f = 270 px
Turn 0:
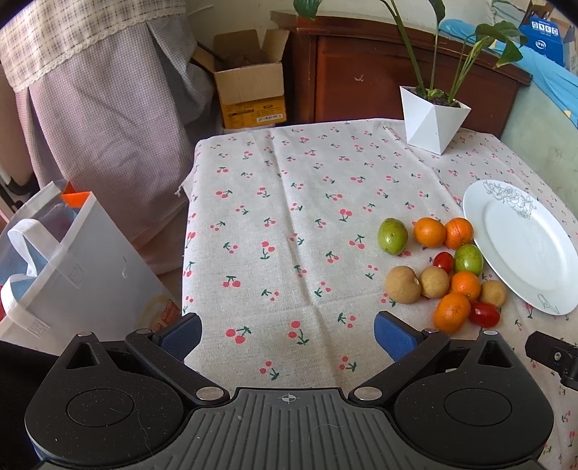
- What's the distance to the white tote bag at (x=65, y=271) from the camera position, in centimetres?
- The white tote bag at (x=65, y=271) is at a depth of 22.3 cm.
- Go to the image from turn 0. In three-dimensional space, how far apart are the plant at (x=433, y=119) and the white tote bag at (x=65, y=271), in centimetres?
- Going straight from the plant at (x=433, y=119) to the white tote bag at (x=65, y=271) covers 49.6 cm.
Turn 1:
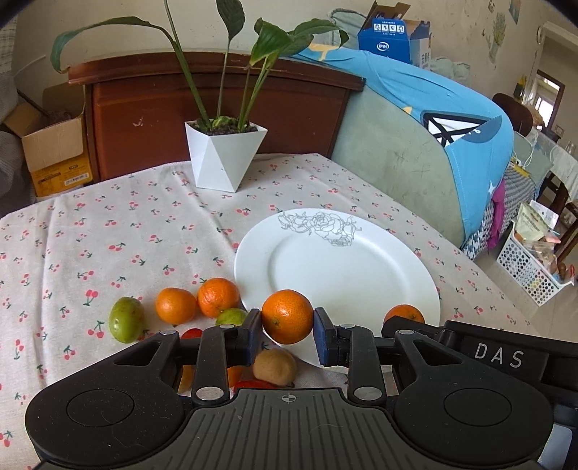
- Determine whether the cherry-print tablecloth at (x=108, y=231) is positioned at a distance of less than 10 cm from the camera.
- No
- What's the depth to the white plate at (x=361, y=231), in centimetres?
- The white plate at (x=361, y=231) is at a depth of 30.8 cm.
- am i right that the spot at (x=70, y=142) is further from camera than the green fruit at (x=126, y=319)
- Yes
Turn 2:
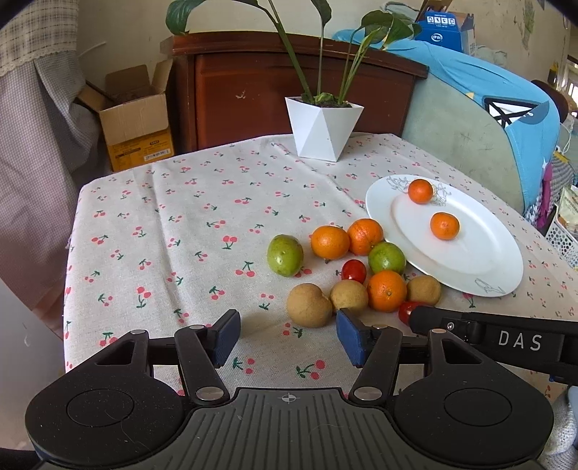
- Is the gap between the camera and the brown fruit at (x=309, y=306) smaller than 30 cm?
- Yes
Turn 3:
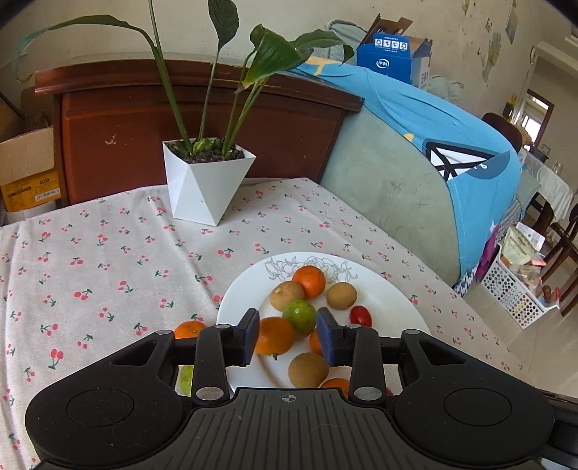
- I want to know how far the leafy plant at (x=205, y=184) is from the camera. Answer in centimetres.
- From the lens, the leafy plant at (x=205, y=184) is about 26.2 cm away.
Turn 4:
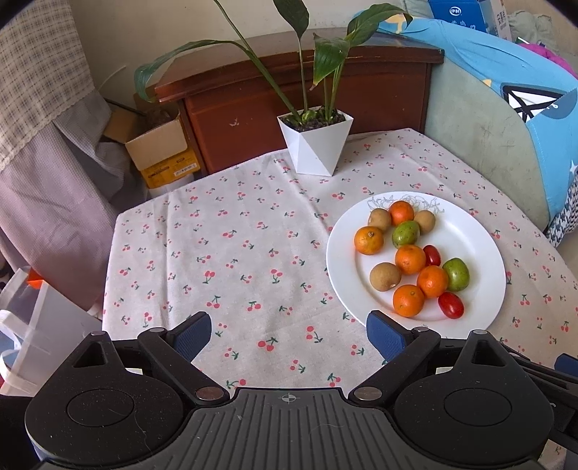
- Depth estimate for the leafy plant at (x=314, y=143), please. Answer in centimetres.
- The leafy plant at (x=314, y=143) has a depth from the camera of 33.6 cm.
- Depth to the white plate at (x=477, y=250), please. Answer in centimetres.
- From the viewpoint of this photo, the white plate at (x=477, y=250) is 25.4 cm away.
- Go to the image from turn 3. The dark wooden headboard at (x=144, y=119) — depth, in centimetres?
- From the lens, the dark wooden headboard at (x=144, y=119) is about 25.1 cm away.
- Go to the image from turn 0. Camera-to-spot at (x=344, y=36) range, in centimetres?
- The distance from the camera to the spot at (x=344, y=36) is 27.4 cm.
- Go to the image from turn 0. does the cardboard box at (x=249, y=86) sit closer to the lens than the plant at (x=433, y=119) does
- No
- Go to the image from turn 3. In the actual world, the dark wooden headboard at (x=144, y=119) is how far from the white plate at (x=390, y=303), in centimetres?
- The real-world distance between the dark wooden headboard at (x=144, y=119) and the white plate at (x=390, y=303) is approximately 34.1 cm.
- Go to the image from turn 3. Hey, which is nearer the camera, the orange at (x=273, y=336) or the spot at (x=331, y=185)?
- Measured from the camera, the closer of the orange at (x=273, y=336) and the spot at (x=331, y=185) is the orange at (x=273, y=336).
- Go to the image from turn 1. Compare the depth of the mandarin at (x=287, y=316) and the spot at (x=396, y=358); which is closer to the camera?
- Comparing how far the mandarin at (x=287, y=316) and the spot at (x=396, y=358) are from the camera, the nearer is the spot at (x=396, y=358).
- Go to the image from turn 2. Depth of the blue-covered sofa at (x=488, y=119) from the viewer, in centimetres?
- The range from the camera to the blue-covered sofa at (x=488, y=119) is 35.1 cm.
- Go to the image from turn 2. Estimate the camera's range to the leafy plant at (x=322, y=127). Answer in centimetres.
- The distance between the lens and the leafy plant at (x=322, y=127) is 32.7 cm.
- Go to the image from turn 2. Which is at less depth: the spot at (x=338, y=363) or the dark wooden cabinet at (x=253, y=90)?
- In the depth comparison of the spot at (x=338, y=363) and the dark wooden cabinet at (x=253, y=90), the closer one is the spot at (x=338, y=363).
